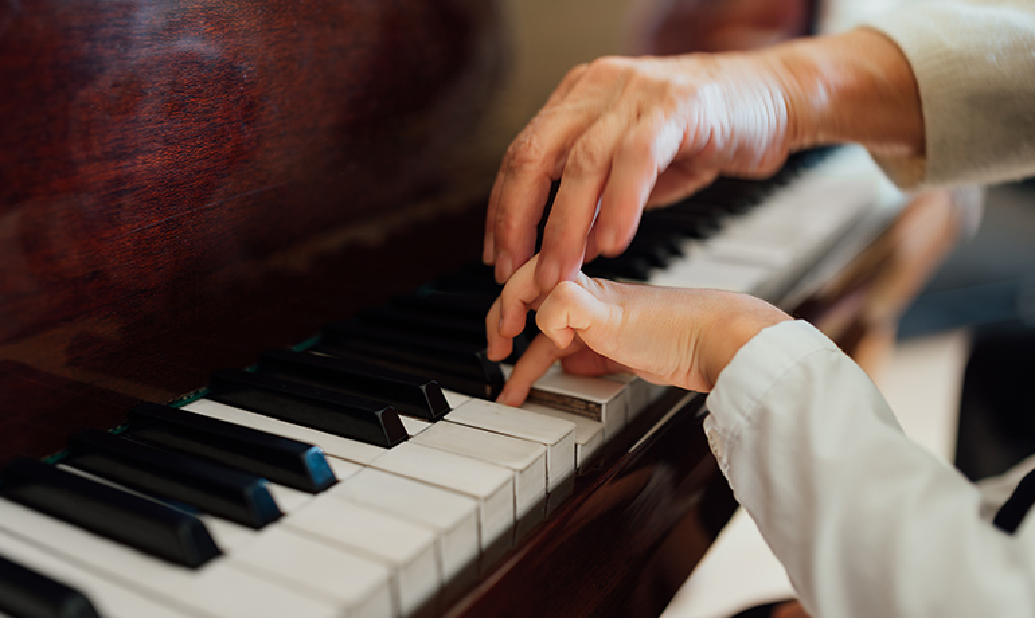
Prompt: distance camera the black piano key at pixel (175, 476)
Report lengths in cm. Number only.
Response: 37.9

